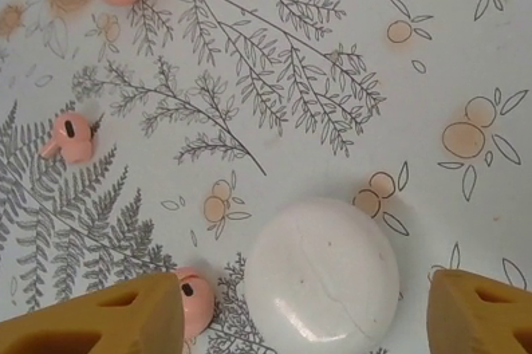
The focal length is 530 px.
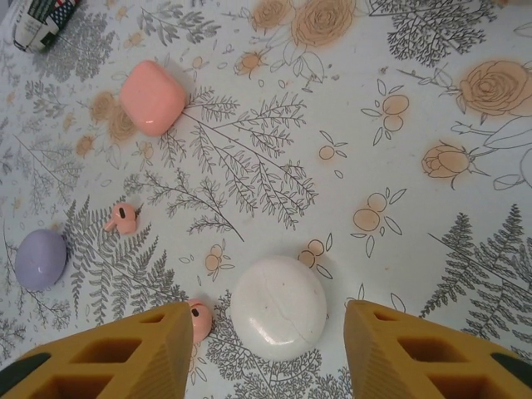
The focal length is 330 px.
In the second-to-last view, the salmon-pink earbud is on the left.
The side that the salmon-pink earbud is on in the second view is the left.
